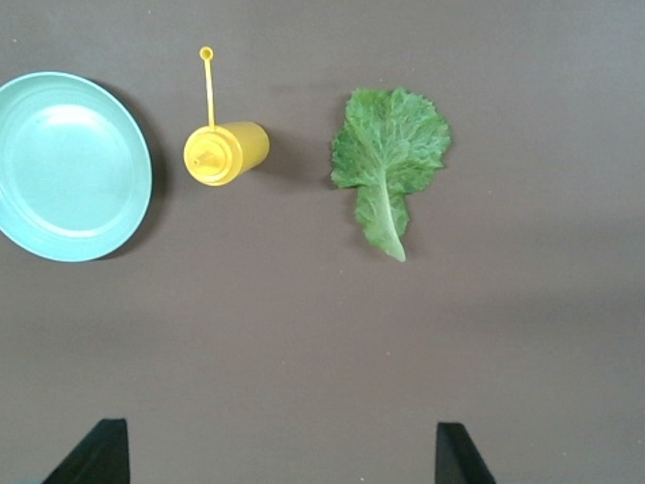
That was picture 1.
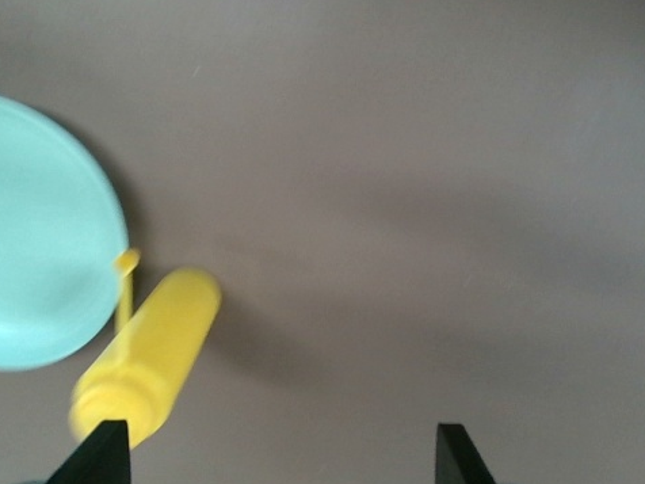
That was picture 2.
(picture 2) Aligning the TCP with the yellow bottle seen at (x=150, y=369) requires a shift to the left.
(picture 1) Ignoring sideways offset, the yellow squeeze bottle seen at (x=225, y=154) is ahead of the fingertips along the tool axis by 25 cm.
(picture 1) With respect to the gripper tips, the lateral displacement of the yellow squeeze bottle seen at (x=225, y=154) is 6 cm left.
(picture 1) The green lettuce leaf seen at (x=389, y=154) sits 52 cm from the camera.
